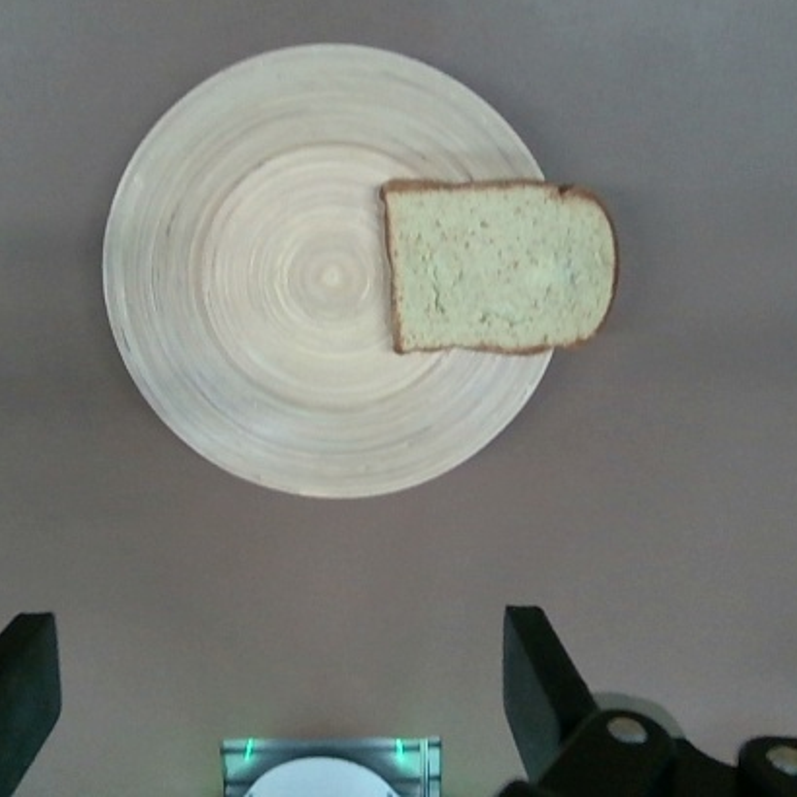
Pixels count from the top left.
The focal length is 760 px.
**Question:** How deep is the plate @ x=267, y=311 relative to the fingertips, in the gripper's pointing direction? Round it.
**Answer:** 37 centimeters

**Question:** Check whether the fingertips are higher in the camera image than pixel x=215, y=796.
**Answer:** yes

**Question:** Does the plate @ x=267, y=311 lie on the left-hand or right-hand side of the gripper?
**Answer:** left

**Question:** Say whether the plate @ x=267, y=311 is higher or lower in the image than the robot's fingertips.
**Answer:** higher

